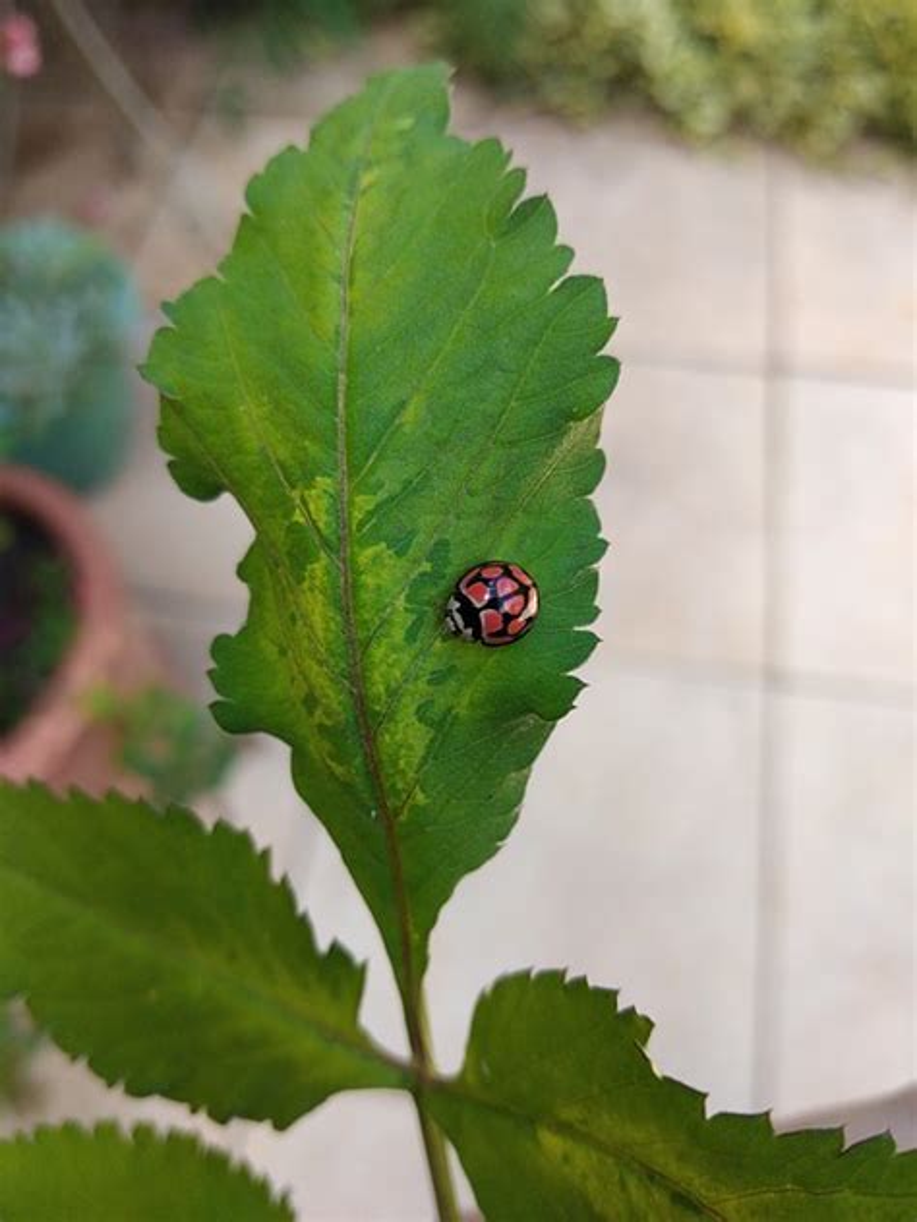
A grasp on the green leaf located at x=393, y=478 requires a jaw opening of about 1.0 inches.
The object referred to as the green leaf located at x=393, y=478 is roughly 2.2 inches long.
